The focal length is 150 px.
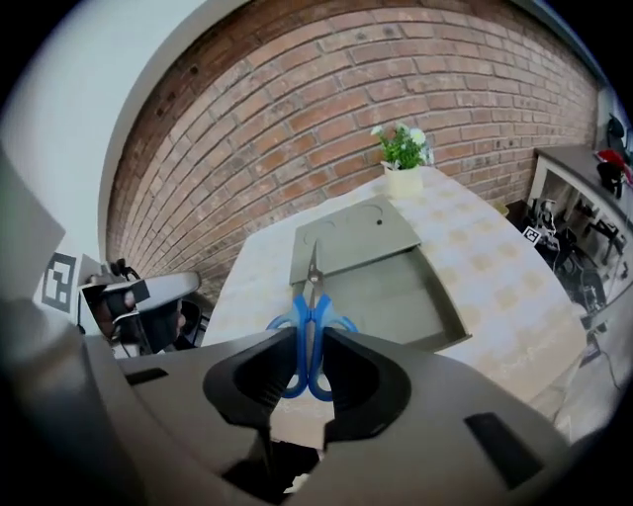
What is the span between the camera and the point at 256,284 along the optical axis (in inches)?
15.60

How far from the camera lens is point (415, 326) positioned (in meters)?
0.173

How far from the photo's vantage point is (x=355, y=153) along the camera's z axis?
1.329 ft

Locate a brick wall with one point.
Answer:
[298,100]

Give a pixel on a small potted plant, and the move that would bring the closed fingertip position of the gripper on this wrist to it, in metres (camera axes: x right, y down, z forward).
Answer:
(405,159), offset (0.230, -0.288, 0.194)

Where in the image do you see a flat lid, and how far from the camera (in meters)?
[351,238], 0.279 meters

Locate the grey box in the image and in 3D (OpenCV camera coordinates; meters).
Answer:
[406,297], at (0.140, 0.066, 0.205)

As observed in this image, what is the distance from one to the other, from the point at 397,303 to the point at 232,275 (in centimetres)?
50.5

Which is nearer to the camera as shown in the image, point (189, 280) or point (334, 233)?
point (189, 280)

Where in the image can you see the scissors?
[314,301]

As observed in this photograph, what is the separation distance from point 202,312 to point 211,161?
3.759ft

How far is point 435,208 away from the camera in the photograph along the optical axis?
0.289 metres

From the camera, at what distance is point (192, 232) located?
62.2 cm

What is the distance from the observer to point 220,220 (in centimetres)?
58.1

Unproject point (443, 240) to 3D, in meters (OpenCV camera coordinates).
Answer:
(0.246, -0.027, 0.234)

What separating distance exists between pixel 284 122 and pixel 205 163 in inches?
12.21

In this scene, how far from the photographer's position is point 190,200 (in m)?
0.503

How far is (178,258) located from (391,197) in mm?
1151

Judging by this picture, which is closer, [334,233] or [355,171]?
[334,233]

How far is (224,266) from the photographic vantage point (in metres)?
0.790

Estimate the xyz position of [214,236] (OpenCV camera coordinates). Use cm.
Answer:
(-47.9, -8.7, 64.0)

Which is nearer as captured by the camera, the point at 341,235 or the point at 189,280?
the point at 189,280
